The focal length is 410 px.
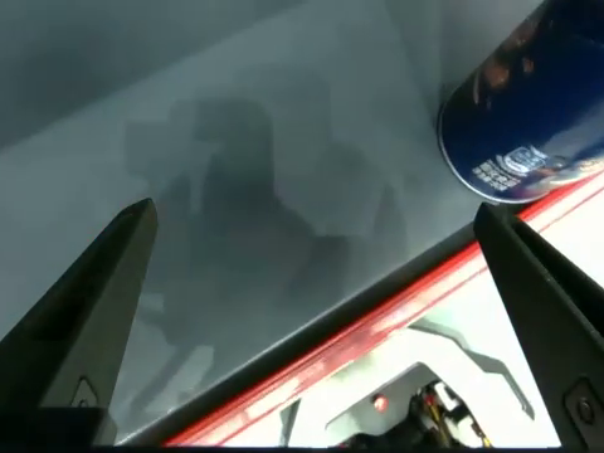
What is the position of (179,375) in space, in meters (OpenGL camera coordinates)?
(-0.052, -0.064, -0.173)

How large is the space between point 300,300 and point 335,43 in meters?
0.130

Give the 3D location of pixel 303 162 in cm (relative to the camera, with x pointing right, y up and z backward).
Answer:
(0.1, 3.0, -19.8)

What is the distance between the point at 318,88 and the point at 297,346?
0.407 feet

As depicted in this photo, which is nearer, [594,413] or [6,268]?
[594,413]

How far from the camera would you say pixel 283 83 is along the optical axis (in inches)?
8.08

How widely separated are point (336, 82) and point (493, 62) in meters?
0.072

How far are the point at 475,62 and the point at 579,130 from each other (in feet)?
0.305

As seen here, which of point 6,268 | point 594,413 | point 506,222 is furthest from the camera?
point 6,268

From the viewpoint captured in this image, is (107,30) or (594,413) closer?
(594,413)

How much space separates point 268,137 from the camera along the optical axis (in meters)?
0.199

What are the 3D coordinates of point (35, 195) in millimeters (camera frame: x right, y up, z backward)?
(-121, 14, -184)

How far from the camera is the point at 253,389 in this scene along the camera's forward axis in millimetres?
178

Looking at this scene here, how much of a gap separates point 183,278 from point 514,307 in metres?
0.130

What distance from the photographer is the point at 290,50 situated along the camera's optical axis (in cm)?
20.9

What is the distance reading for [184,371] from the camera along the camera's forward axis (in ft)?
0.569

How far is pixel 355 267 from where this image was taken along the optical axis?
18.9cm

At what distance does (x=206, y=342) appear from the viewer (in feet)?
0.580

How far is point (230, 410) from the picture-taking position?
0.570 ft

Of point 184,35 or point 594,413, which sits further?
point 184,35

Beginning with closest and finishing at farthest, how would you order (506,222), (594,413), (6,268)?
1. (594,413)
2. (506,222)
3. (6,268)

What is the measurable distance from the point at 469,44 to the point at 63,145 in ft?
0.682

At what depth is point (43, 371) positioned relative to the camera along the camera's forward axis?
0.070 metres
